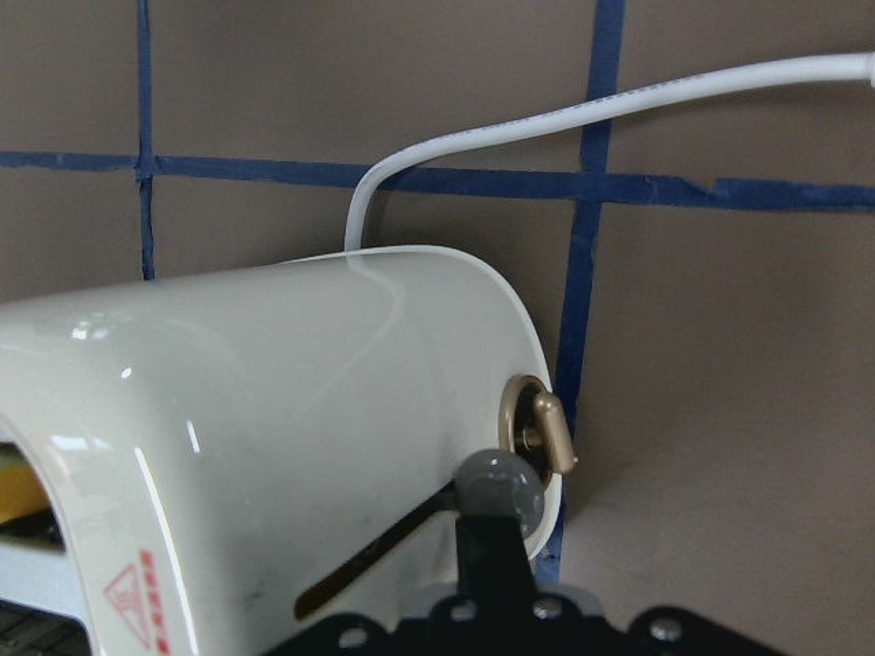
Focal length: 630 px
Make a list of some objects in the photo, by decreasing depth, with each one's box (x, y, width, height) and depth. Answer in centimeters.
1. yellow object: [0, 444, 51, 79], 14.8 cm
2. white toaster: [0, 246, 548, 410], 11.5 cm

